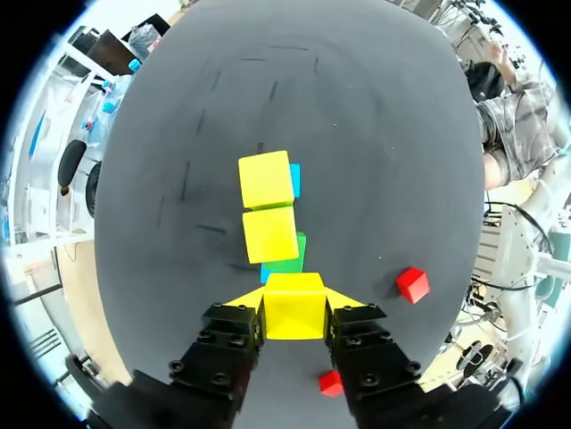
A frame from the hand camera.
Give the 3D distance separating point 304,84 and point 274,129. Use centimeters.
7.7cm
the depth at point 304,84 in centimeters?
19.3cm
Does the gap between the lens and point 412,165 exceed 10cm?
Yes
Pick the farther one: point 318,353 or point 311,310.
Point 318,353
